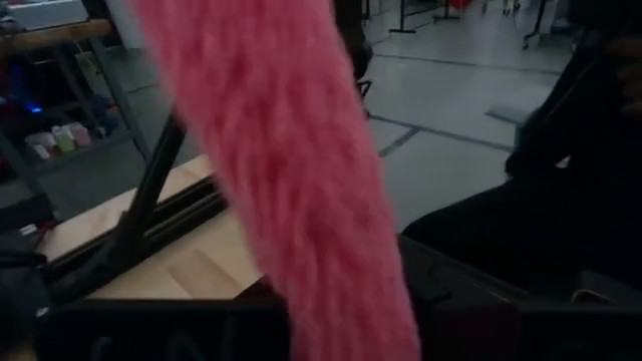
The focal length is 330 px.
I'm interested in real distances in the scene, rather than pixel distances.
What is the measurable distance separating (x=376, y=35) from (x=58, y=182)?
4.213 metres

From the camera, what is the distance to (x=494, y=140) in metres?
2.172

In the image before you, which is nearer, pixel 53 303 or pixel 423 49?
pixel 53 303

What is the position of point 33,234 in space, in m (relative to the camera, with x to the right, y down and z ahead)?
(-0.400, 0.069, 0.443)

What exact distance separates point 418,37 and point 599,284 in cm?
492.8

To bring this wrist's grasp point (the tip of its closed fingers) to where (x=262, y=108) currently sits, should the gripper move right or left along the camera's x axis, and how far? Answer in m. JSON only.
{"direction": "left", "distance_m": 0.022}

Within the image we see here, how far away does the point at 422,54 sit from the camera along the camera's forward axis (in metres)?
3.911

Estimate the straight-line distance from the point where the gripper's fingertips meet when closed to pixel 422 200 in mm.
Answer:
1712

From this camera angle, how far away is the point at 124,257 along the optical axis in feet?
1.288

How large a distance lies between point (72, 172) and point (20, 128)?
43.1cm

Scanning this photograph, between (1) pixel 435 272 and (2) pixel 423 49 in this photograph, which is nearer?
(1) pixel 435 272

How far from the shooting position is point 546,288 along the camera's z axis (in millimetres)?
311

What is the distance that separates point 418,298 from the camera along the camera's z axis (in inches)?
2.47

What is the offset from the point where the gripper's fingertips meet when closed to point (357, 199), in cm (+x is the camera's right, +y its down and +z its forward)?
(-0.4, -1.6, -4.8)

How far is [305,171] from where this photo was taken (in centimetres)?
6.1

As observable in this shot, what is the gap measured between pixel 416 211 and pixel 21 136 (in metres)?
2.486

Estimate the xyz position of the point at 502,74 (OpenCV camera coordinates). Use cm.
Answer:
(177.2, -108.4, 319.8)

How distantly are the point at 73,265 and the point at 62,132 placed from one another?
2.114m

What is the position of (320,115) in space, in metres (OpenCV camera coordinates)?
(-0.001, -0.013, 0.061)

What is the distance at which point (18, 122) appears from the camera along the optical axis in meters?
2.055

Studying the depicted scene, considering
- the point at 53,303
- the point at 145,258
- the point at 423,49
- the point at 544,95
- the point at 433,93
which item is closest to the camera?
the point at 53,303

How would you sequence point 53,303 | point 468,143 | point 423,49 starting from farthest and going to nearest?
point 423,49, point 468,143, point 53,303

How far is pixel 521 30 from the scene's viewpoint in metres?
4.116

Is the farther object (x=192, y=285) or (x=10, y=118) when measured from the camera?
(x=10, y=118)

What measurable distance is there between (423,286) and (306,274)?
0.023 metres

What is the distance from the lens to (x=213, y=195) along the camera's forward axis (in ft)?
1.638

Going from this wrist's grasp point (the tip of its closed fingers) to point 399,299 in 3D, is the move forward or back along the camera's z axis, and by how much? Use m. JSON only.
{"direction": "back", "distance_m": 0.047}
